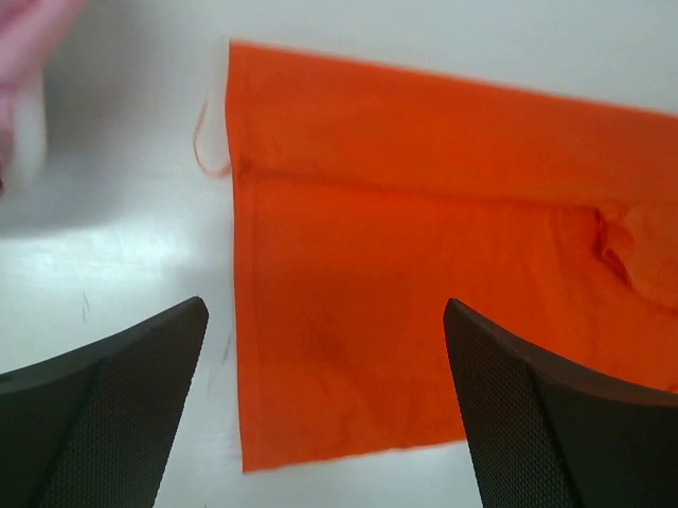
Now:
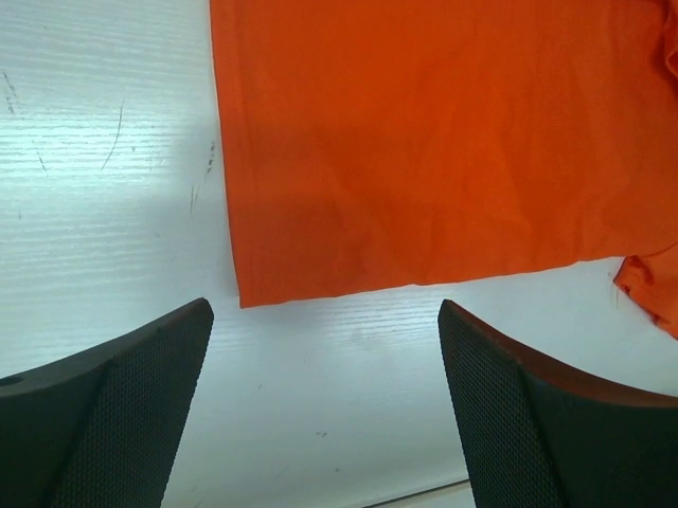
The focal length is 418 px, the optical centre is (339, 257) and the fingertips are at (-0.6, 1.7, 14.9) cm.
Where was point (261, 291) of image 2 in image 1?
[261, 458]
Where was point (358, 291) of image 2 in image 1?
[345, 456]
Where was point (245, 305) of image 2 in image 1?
[246, 470]
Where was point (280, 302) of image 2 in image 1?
[277, 467]
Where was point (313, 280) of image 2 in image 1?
[305, 448]
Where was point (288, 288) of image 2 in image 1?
[284, 455]
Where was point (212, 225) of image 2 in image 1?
[224, 401]
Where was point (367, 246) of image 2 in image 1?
[352, 416]
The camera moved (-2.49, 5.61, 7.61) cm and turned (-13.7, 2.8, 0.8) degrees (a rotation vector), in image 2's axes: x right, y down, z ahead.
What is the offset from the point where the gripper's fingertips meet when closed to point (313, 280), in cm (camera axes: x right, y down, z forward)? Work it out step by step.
Match in image 1: (305, 448)
Lens distortion: small
Corrected for the turn = (305, 448) rotated by (13.7, -2.8, -0.8) degrees = (289, 338)
Disparity in y = 338 - 280 = 58 px
Pixels from centre = 338 - 257 = 81 px
Depth = (focal length * move down - pixels from centre * move ahead) / disparity = (418 * 5.61 - 81 * 7.61) / 58 = (2344.98 - 616.41) / 58 = 1728.57 / 58 = 29.8 cm
Right of the camera = (x - centre x) * depth / focal length = (313 - 339) * 29.8 / 418 = -1.9 cm
Down from the camera = (y - centre y) * depth / focal length = (280 - 257) * 29.8 / 418 = 1.6 cm
From the fingertips = (right, down, depth) - fingertips = (-1.9, 1.6, 29.8) - (-0.6, 1.7, 14.9) = (-1.3, -0.1, 14.9) cm
If I closed now, would that point be between the fingertips? no
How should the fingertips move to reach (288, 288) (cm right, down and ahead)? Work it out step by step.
Match in image 1: (284, 455)
Lens distortion: small
Corrected for the turn = (284, 455) rotated by (13.7, -2.8, -0.8) degrees = (270, 345)
Disparity in y = 345 - 288 = 57 px
Pixels from centre = 345 - 257 = 88 px
Depth = (focal length * move down - pixels from centre * move ahead) / disparity = (418 * 5.61 - 88 * 7.61) / 57 = (2344.98 - 669.68) / 57 = 1675.3 / 57 = 29.4 cm
Right of the camera = (x - centre x) * depth / focal length = (288 - 339) * 29.4 / 418 = -3.6 cm
Down from the camera = (y - centre y) * depth / focal length = (288 - 257) * 29.4 / 418 = 2.2 cm
From the fingertips = (right, down, depth) - fingertips = (-3.6, 2.2, 29.4) - (-0.6, 1.7, 14.9) = (-3.0, 0.5, 14.5) cm
If I closed now, would that point be between the fingertips? no
